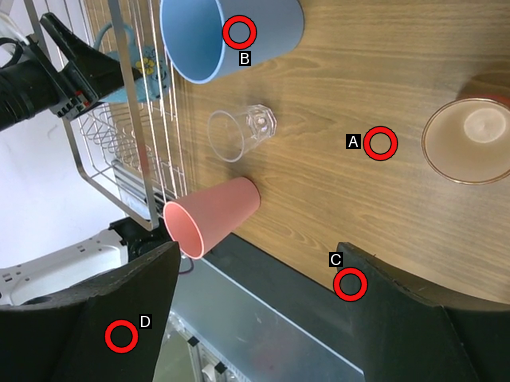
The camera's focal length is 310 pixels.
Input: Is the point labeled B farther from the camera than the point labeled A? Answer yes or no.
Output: no
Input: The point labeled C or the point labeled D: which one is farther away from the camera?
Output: the point labeled C
